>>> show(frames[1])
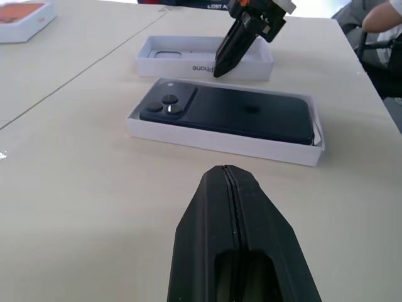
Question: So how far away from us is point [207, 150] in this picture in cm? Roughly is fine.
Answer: about 23 cm

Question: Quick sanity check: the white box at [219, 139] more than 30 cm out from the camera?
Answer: no

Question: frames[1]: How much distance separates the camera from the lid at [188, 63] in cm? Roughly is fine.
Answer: about 33 cm

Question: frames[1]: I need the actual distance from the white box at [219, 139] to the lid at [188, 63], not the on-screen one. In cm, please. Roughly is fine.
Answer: about 16 cm

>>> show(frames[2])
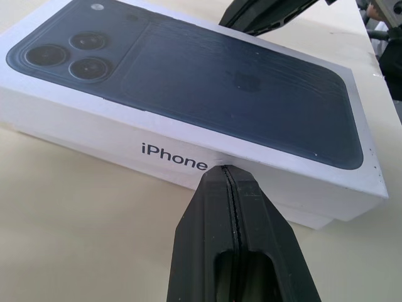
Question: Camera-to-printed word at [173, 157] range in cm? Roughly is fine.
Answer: about 10 cm

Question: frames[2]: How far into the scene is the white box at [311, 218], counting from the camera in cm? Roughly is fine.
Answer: about 12 cm

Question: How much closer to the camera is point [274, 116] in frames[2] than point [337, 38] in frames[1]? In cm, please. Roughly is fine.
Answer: 36 cm

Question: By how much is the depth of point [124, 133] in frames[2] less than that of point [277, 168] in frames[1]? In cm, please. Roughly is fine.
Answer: 12 cm

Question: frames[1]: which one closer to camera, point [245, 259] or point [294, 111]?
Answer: point [245, 259]

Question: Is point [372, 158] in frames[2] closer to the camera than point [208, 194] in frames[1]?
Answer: no

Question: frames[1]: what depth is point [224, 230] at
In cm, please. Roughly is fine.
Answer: about 6 cm

